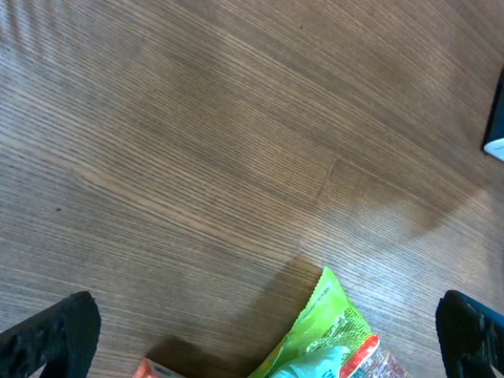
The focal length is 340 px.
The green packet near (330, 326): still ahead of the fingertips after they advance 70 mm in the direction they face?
yes
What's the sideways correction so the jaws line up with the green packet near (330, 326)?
right 48 mm
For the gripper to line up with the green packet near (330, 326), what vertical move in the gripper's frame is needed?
down 138 mm
